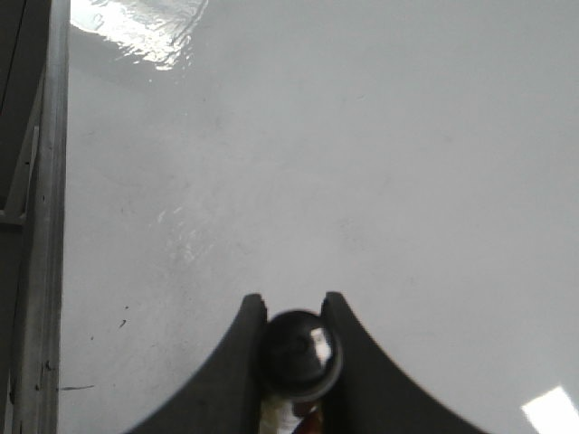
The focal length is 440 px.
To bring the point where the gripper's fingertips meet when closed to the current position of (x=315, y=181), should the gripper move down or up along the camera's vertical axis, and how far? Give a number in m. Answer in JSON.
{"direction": "up", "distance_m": 0.048}

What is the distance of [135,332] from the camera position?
0.227 m

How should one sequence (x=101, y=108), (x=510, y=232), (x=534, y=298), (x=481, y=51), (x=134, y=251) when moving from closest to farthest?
(x=534, y=298) < (x=510, y=232) < (x=134, y=251) < (x=481, y=51) < (x=101, y=108)

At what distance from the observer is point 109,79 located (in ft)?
1.217

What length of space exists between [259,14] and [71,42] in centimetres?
17.5

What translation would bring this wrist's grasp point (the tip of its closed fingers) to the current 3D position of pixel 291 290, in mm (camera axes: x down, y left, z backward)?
(12, 1, -113)

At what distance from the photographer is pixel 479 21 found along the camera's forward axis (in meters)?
0.338

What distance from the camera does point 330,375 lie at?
7.5 cm

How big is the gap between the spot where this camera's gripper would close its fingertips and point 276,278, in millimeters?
119

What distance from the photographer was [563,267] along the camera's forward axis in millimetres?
216

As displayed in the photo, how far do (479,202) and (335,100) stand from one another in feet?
0.405

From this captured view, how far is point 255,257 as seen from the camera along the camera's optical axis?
246 millimetres

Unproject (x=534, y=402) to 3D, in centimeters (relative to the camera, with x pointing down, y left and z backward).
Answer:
(8.1, -10.0, -18.6)

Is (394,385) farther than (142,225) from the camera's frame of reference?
No

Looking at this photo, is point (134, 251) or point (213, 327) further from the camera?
point (134, 251)

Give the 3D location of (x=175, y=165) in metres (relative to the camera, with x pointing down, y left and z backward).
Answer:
(-0.029, 0.079, -0.299)

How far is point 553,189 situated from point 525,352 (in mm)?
94

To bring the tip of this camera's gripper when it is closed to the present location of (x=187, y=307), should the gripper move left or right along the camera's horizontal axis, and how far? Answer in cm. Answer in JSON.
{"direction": "left", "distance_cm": 5.6}

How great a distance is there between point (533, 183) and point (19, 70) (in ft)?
3.130

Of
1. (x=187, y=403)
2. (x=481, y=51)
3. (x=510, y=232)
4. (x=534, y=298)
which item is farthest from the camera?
(x=481, y=51)

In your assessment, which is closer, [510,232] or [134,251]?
[510,232]

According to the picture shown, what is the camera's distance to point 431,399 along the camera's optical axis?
0.223 ft

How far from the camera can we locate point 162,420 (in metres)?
0.063

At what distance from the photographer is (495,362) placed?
0.197 metres

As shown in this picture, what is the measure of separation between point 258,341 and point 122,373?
0.158 metres

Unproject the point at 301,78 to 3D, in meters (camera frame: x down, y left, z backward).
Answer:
(-0.097, -0.006, -0.334)

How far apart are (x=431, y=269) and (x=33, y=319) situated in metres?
0.206
